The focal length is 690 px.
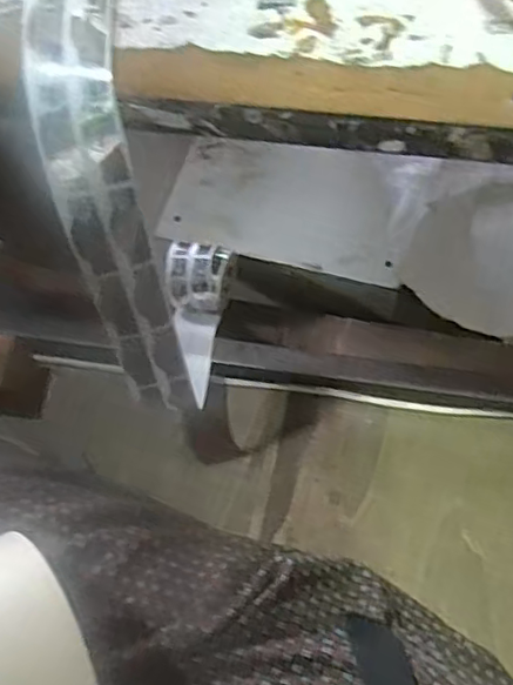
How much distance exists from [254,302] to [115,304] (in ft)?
1.325

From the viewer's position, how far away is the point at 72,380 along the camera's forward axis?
105.3 centimetres

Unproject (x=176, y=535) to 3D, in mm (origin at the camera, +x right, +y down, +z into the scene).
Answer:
(-55, 134, 478)

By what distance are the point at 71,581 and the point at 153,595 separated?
0.052 metres

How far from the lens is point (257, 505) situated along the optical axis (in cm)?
93.0

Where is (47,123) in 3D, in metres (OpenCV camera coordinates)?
(-0.166, -0.173, 0.557)

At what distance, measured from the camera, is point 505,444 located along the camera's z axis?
0.955m

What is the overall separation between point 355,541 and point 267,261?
437 millimetres

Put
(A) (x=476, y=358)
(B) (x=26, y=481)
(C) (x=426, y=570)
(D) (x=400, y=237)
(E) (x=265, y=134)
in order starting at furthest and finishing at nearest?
(A) (x=476, y=358) → (C) (x=426, y=570) → (D) (x=400, y=237) → (E) (x=265, y=134) → (B) (x=26, y=481)

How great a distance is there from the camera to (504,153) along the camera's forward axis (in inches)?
20.68

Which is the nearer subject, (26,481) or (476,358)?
(26,481)

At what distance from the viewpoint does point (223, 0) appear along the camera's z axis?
57.1 centimetres

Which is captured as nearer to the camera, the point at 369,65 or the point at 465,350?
the point at 369,65

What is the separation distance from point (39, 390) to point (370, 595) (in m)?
0.683

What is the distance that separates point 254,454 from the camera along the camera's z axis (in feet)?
3.164

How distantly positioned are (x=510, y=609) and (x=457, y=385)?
1.022 ft

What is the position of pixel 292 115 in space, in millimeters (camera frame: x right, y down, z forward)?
(28, -174, 535)

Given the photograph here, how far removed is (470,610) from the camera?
2.817 feet

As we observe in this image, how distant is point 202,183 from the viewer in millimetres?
1127

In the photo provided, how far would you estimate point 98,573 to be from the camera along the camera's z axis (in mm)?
434

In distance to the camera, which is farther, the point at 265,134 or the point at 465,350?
the point at 465,350

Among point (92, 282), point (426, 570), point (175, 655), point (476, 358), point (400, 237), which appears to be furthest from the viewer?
point (476, 358)

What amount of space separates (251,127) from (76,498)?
0.314 m
